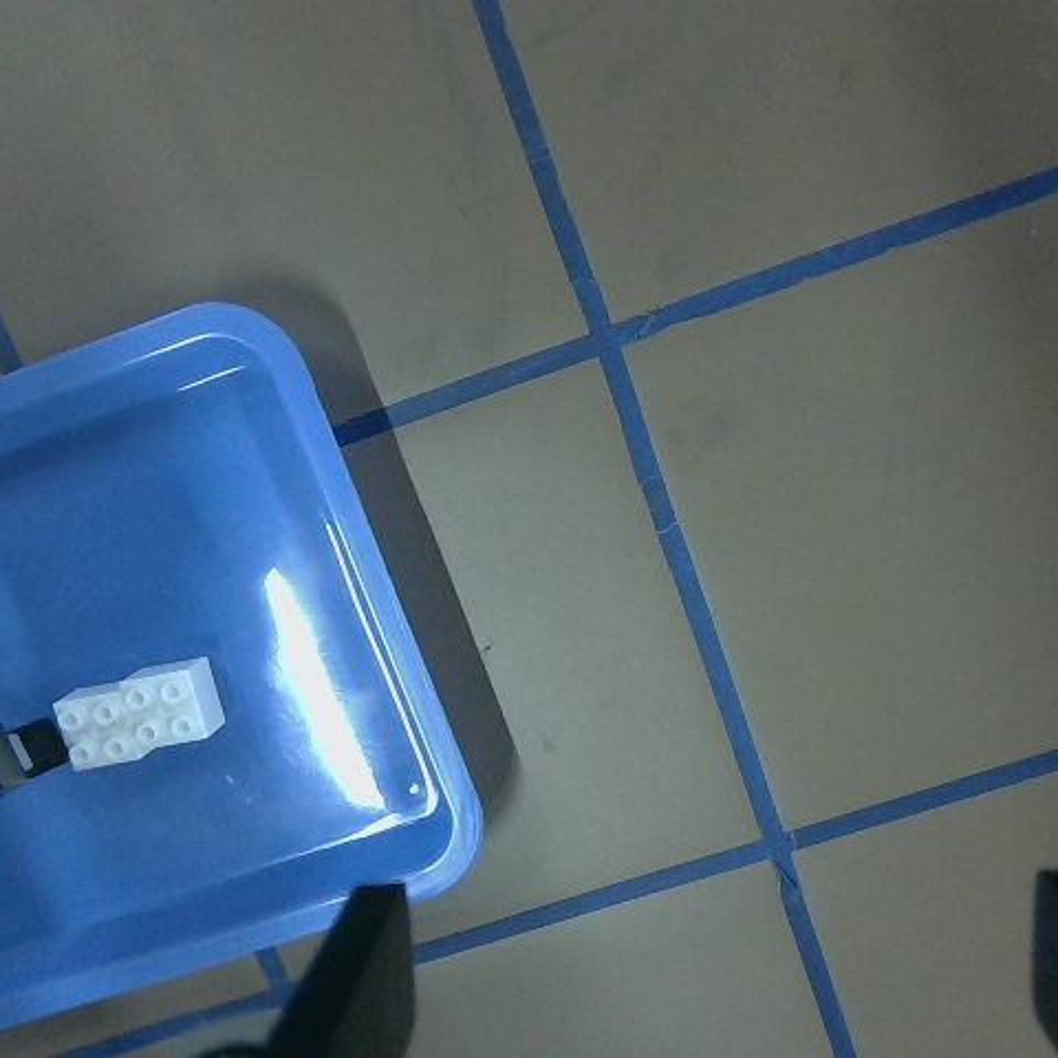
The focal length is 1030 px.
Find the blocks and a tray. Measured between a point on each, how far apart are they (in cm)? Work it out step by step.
Blocks: pixel (142, 717), depth ≈ 44.5 cm
Tray: pixel (150, 554), depth ≈ 45.2 cm
Offset across the image ≈ 7.1 cm
Depth offset = 45.2 - 44.5 = 0.7 cm
Total distance = √(offset across the image² + depth offset²) = √(7.1² + 0.7²) = 7.1 cm
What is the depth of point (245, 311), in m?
0.403
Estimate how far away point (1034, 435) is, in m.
0.431
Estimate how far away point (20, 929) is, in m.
0.489
